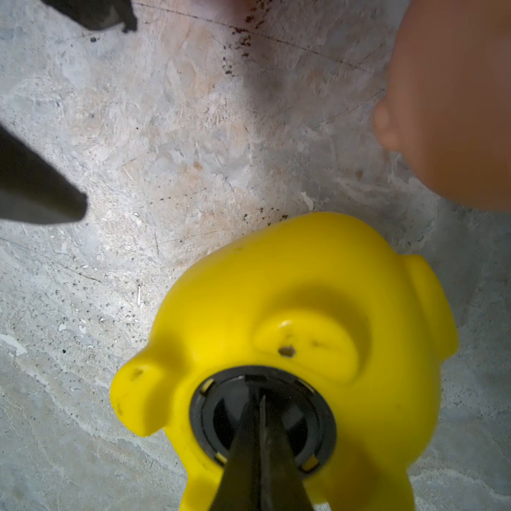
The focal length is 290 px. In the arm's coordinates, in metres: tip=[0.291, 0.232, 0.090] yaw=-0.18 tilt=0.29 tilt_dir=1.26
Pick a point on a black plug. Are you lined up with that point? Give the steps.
Black plug: pixel (223, 415)
Going straight down, the gripper lands at: (250, 313)
Error right in the picture ≈ -0.010 m
Error up in the picture ≈ 0.001 m
Picture right, in the arm's axes = (cos(yaw), sin(yaw)) = (cos(-0.18), sin(-0.18)) = (0.984, -0.179)
Picture up, in the arm's axes = (-sin(yaw), cos(yaw)) = (0.179, 0.984)
Move = error right × picture right + error up × picture up = -0.010 × (0.984, -0.179) + 0.001 × (0.179, 0.984) = (-0.010, 0.003) m
Goal = tip + move = (0.291, 0.232) + (-0.010, 0.003) = (0.281, 0.235) m
Distance to move = √((-0.010)² + 0.003²) = 0.010 m
Lined up (within 0.02 m)? 0.010 < 0.02, so yes
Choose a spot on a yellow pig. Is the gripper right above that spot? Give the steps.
Yellow pig: pixel (281, 310)
Going straight down, the gripper lands at: (250, 313)
Error right in the picture ≈ 0.006 m
Error up in the picture ≈ 0.039 m
Picture right, in the arm's axes = (cos(yaw), sin(yaw)) = (cos(-0.18), sin(-0.18)) = (0.984, -0.179)
Picture up, in the arm's axes = (-sin(yaw), cos(yaw)) = (0.179, 0.984)
Move = error right × picture right + error up × picture up = 0.006 × (0.984, -0.179) + 0.039 × (0.179, 0.984) = (0.013, 0.037) m
Goal = tip + move = (0.291, 0.232) + (0.013, 0.037) = (0.304, 0.269) m
Distance to move = √(0.013² + 0.037²) = 0.039 m
Lined up (within 0.02 m)? 0.039 ≥ 0.02, so no
